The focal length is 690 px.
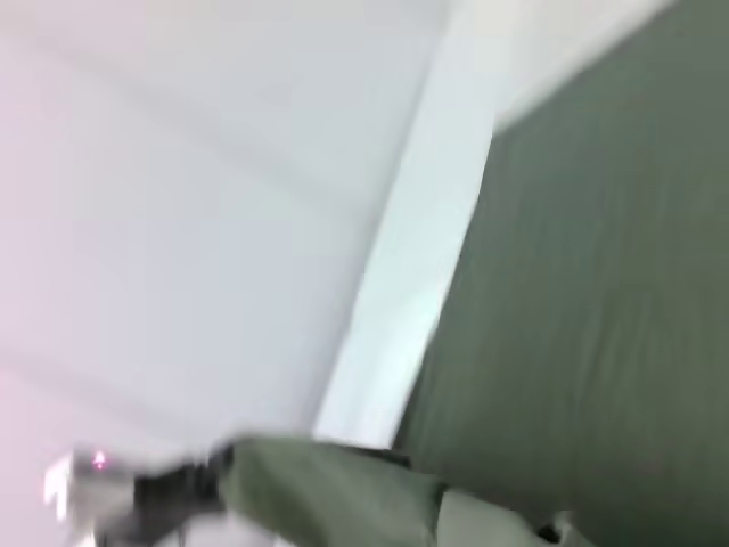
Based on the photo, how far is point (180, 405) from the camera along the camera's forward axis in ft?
3.182

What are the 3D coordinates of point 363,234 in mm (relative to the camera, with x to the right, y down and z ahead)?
(-13, -68, 1158)

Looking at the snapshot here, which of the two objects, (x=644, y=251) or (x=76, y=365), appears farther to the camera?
(x=76, y=365)

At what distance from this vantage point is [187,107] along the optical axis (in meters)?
1.082

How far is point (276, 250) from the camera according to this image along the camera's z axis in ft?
3.564

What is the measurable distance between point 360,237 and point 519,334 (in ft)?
2.008

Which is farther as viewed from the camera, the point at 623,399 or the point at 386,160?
the point at 386,160

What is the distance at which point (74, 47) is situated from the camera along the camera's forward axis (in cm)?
103.3

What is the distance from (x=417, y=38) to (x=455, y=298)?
0.740 meters

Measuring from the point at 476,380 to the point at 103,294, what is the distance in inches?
23.39

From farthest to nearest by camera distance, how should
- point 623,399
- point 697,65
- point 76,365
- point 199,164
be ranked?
1. point 199,164
2. point 76,365
3. point 697,65
4. point 623,399

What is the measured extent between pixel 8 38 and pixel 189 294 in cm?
45.1

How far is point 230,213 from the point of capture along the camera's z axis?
42.13 inches

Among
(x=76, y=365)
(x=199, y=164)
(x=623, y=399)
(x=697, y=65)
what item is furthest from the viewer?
(x=199, y=164)

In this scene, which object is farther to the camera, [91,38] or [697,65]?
[91,38]

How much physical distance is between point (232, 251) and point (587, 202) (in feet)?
2.065

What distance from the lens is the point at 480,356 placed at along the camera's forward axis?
2.019 ft

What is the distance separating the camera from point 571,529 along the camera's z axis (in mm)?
390

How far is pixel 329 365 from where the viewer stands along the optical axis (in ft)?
3.520

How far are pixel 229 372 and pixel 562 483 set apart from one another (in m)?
0.659

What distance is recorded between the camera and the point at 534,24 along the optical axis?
2.842 feet

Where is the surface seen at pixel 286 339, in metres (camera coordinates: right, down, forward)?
(-0.130, 0.099, 1.056)

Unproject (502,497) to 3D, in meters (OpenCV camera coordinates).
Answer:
(0.093, 0.157, 0.489)
